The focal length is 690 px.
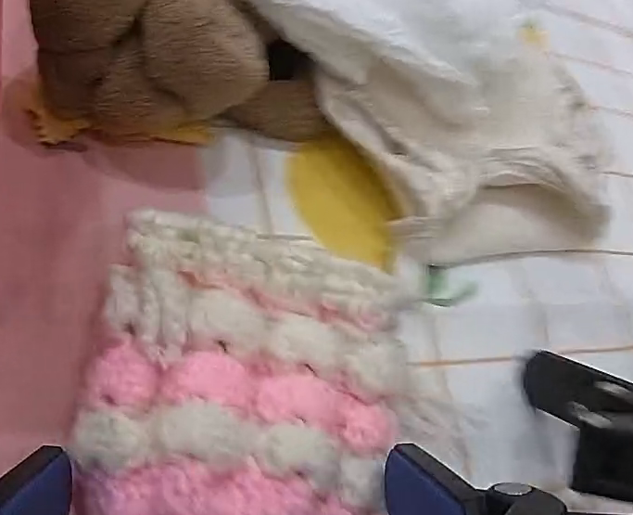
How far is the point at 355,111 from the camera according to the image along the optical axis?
23.0cm

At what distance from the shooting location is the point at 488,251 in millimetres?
243

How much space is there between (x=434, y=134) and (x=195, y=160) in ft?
0.269

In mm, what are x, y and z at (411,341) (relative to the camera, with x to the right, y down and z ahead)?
(30, 26, 212)

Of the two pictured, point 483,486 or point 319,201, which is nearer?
point 483,486

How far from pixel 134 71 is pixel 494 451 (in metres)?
0.153

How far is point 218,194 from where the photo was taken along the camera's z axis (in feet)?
0.712

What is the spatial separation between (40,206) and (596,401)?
17.2 cm

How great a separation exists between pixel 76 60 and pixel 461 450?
15.8 centimetres

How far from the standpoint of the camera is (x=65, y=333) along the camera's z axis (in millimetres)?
172

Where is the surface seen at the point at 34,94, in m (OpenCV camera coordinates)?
(-0.092, -0.056, 0.212)

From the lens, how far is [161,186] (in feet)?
0.690

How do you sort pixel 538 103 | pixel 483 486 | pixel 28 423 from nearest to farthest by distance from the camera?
pixel 28 423 < pixel 483 486 < pixel 538 103

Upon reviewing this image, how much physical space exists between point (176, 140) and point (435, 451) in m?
0.126

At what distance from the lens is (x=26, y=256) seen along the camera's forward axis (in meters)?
0.181

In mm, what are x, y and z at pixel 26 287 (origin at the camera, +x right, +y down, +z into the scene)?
(-78, 8, 175)

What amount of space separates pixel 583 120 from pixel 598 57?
0.406ft

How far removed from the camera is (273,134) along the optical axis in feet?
0.773

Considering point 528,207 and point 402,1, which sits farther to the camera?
point 528,207

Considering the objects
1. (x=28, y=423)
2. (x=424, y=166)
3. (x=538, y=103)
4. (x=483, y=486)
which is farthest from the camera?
(x=538, y=103)

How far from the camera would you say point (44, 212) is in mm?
191

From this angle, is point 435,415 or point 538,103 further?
point 538,103

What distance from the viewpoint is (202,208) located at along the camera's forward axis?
211 mm
